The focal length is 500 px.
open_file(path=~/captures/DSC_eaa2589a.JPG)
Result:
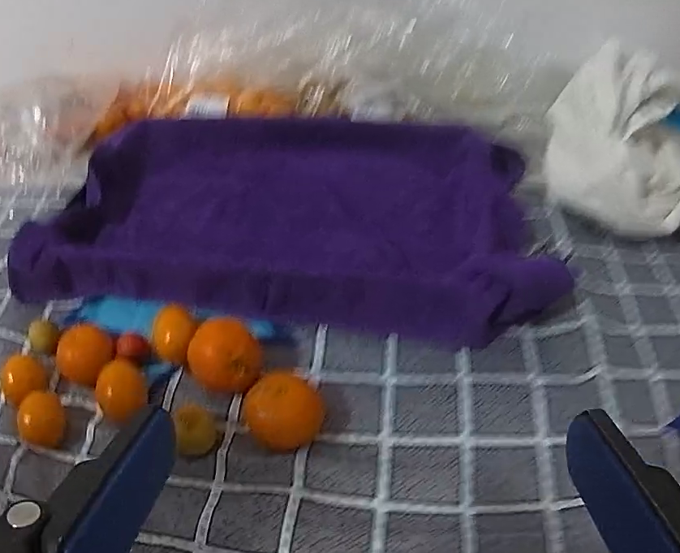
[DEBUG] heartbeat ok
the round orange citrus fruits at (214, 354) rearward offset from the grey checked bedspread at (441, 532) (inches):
1.9
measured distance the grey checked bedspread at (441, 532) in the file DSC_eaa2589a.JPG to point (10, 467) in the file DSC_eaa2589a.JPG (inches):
9.6
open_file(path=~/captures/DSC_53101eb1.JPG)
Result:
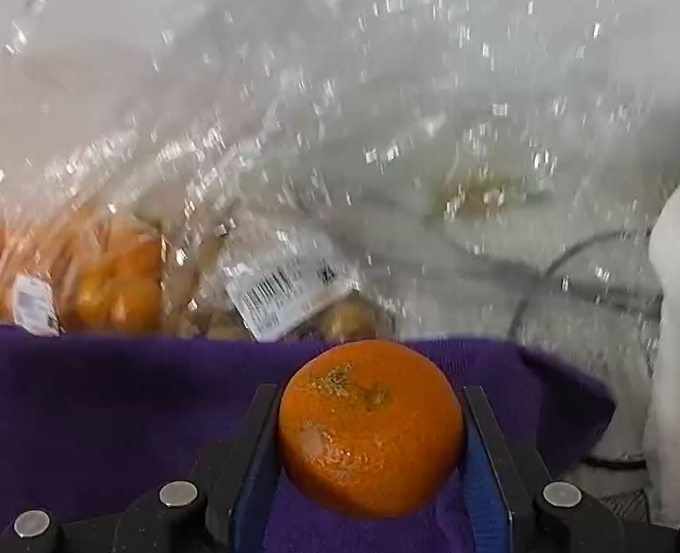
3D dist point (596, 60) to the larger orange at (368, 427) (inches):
8.0
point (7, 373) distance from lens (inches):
9.7
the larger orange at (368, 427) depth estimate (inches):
3.9
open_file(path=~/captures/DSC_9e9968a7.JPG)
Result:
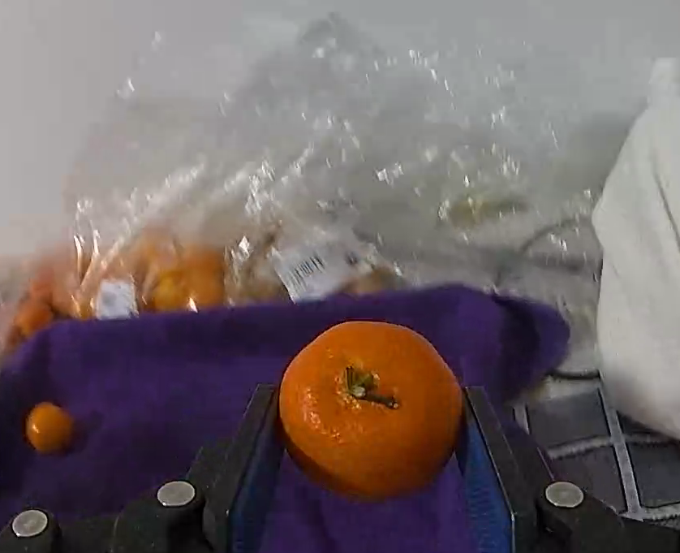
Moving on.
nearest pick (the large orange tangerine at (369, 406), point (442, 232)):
large orange tangerine at (369, 406)
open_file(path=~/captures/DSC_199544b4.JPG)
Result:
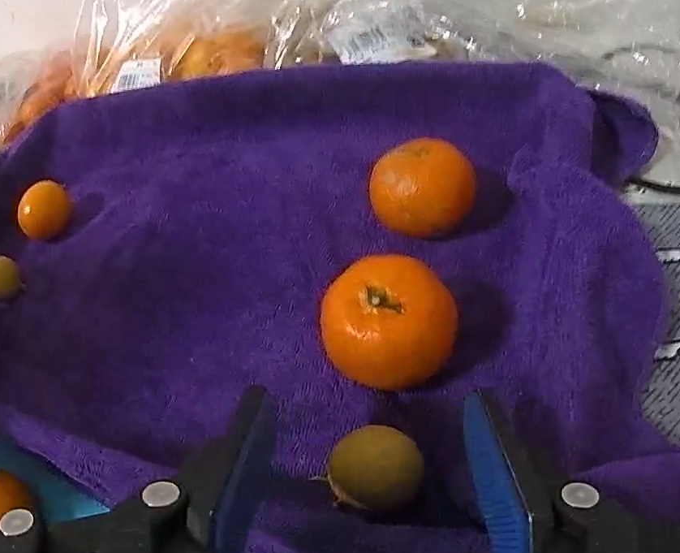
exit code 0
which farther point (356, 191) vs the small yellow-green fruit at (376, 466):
point (356, 191)
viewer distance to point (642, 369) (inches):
5.0
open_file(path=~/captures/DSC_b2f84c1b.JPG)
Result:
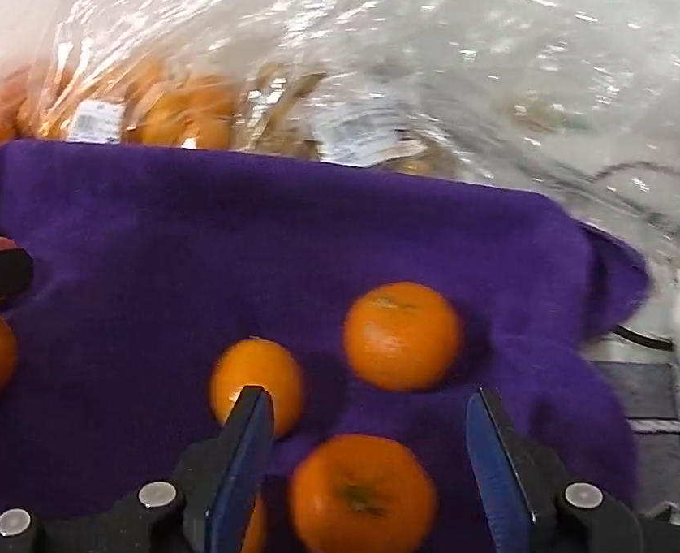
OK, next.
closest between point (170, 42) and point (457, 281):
point (457, 281)
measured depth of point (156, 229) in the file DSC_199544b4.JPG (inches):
9.4
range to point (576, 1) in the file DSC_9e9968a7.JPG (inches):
11.8
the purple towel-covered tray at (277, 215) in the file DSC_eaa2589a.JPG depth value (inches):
15.4
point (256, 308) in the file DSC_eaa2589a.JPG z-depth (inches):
12.2
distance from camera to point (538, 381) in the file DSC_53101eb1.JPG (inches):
7.0
